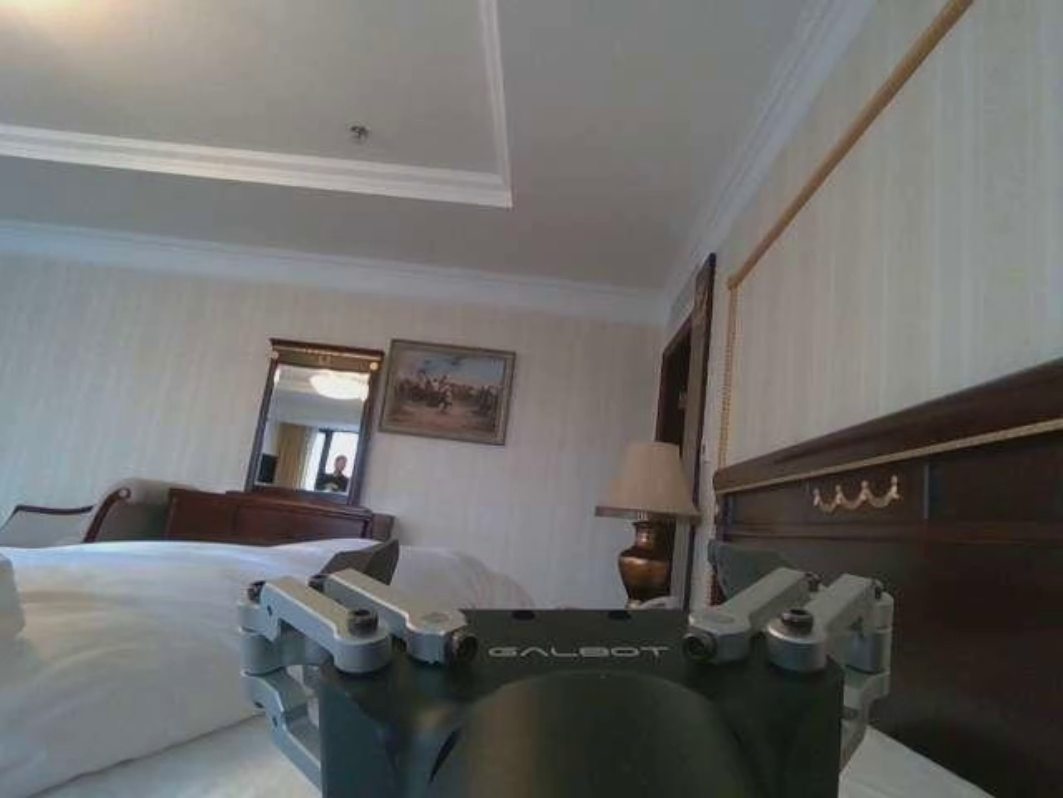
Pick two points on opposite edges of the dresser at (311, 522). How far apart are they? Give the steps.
Physical span ≈ 121.1 cm
Edge pixels: (168, 513), (390, 528)
Span in the image = √((390 − 168)² + (528 − 513)²) = 223 px
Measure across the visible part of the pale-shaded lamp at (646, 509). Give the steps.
Physical span ≈ 53.4 cm
Edge pixels: (627, 448), (667, 575)
Span in the image = √((667 − 627)² + (575 − 448)²) = 133 px
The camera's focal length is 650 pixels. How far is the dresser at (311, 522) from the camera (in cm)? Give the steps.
Distance from the camera = focal length × physical span / span in the image = 650 × 121.1 / 223 = 353.0 cm
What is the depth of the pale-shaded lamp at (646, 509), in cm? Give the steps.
Distance from the camera = focal length × physical span / span in the image = 650 × 53.4 / 133 = 261.0 cm
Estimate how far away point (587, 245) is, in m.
3.650
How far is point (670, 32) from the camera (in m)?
2.066
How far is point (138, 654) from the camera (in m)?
0.806
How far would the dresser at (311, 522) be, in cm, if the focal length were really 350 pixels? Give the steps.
Distance from the camera = focal length × physical span / span in the image = 350 × 121.1 / 223 = 190.1 cm
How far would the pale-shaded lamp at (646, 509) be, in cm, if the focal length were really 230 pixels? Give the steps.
Distance from the camera = focal length × physical span / span in the image = 230 × 53.4 / 133 = 92.3 cm
